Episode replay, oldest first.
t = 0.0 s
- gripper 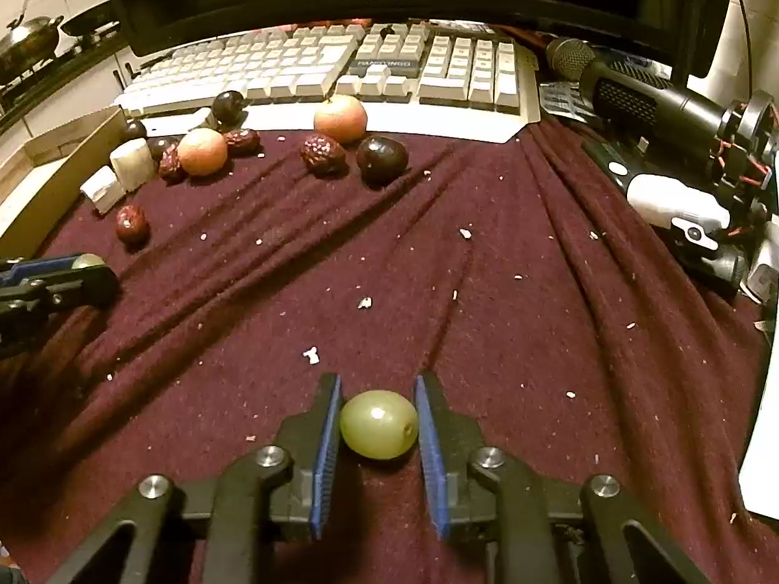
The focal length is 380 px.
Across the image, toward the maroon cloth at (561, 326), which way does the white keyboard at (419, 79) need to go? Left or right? right
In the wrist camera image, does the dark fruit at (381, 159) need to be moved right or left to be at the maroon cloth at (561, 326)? right
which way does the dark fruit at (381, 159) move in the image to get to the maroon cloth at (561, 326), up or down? down
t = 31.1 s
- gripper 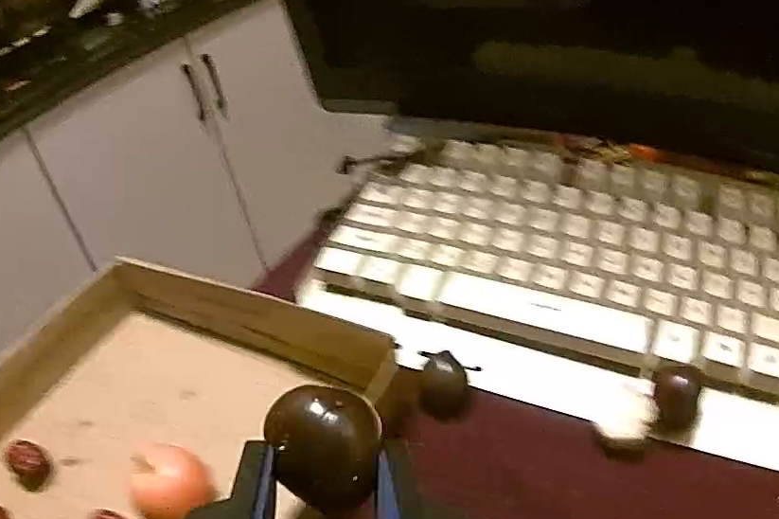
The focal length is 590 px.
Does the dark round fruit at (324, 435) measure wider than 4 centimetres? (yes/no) No.
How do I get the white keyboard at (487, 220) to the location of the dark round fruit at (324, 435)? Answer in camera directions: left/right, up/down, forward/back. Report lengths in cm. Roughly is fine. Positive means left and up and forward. [9, -7, -19]
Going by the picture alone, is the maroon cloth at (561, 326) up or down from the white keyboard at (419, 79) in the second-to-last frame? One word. down
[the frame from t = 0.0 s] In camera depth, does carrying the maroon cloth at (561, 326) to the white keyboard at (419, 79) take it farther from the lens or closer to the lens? farther
